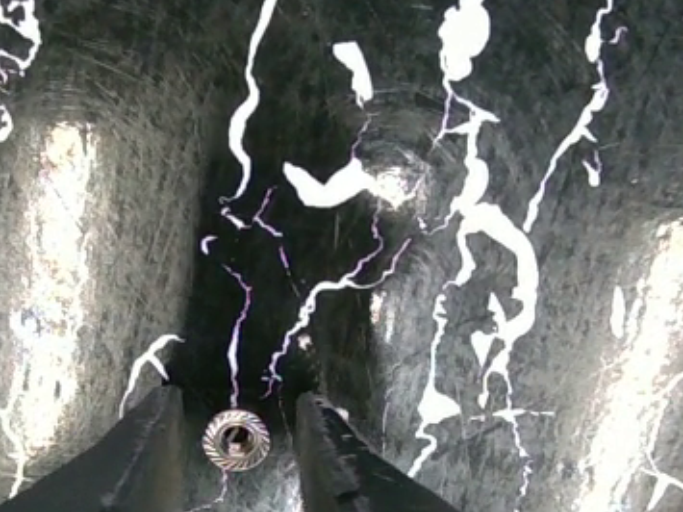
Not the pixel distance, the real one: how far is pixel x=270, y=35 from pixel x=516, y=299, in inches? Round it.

3

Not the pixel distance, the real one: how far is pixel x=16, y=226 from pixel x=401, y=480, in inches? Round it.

3

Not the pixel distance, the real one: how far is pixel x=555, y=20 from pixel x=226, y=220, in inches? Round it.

3

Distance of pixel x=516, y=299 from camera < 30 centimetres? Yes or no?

yes

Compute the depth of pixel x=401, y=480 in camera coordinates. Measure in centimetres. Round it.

10

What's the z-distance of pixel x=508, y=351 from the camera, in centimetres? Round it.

15

